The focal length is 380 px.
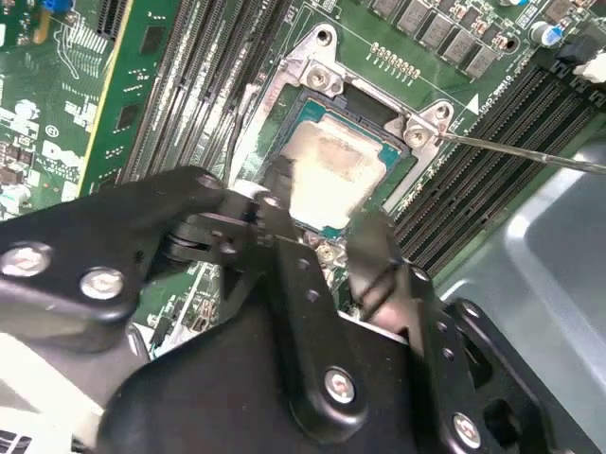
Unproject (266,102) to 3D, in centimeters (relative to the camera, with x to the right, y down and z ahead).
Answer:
(-1.4, -4.9, 15.0)

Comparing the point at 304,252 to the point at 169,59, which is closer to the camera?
the point at 304,252

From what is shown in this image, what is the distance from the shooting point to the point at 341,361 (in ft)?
0.220

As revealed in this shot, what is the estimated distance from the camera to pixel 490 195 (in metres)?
0.172

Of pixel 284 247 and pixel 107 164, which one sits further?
pixel 107 164

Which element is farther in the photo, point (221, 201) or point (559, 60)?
point (559, 60)

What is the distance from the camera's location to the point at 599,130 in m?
0.154

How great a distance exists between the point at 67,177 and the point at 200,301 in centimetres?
9.3

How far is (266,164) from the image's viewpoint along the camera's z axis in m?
0.163

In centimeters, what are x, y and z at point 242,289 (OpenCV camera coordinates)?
(-1.5, 1.6, 9.6)

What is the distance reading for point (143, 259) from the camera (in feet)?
0.247

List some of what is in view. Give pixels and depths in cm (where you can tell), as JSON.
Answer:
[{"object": "thin wire lever", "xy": [529, 156]}, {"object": "cpu", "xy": [331, 170], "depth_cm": 15.9}]

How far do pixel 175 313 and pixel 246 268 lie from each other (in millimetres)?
140

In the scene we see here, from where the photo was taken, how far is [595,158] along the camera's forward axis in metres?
0.157

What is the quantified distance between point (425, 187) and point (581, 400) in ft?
0.315

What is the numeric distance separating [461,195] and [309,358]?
5.32 inches

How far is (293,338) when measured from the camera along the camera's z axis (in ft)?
0.223

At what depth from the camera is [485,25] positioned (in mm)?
133
